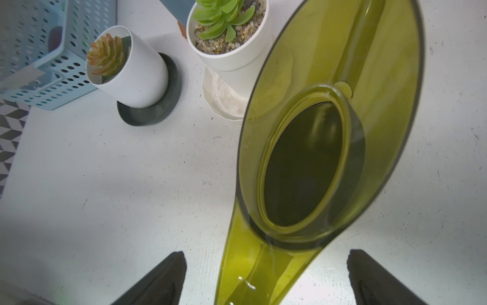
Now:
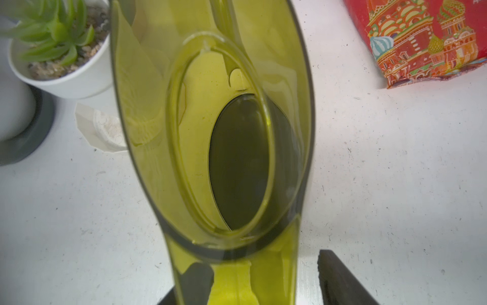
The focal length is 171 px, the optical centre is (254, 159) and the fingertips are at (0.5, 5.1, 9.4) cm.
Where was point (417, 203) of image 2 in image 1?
out of view
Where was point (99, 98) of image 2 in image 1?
[236, 73]
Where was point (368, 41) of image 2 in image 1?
out of view
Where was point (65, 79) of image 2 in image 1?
[224, 55]
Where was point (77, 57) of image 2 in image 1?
[235, 37]
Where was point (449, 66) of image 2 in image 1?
out of view
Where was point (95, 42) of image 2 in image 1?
[248, 22]
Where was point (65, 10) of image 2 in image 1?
out of view
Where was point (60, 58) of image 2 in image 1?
[220, 37]
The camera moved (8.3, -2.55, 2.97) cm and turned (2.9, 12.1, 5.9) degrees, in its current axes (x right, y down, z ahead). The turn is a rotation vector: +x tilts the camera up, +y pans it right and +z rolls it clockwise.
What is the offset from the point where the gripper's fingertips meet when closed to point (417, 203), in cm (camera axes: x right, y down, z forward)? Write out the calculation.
In image 1: out of view, so can't triangulate
Depth by eye ≈ 18.5 cm
Right of the camera ≈ 17.6 cm
Down from the camera ≈ 4.5 cm
From the fingertips = (right, down, depth) - fingertips = (17.6, 4.5, 18.5) - (0.5, 5.1, 9.4) = (17.1, -0.6, 9.1) cm
If I closed now, would that point be between the fingertips? no
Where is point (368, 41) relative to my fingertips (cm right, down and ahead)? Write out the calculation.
In image 1: out of view, so can't triangulate
Depth by eye ≈ 21.7 cm
Right of the camera ≈ 14.4 cm
Down from the camera ≈ -14.0 cm
From the fingertips = (right, down, depth) - fingertips = (14.4, -14.0, 21.7) - (0.5, 5.1, 9.4) = (13.9, -19.1, 12.3) cm
If I closed now, would that point be between the fingertips? no
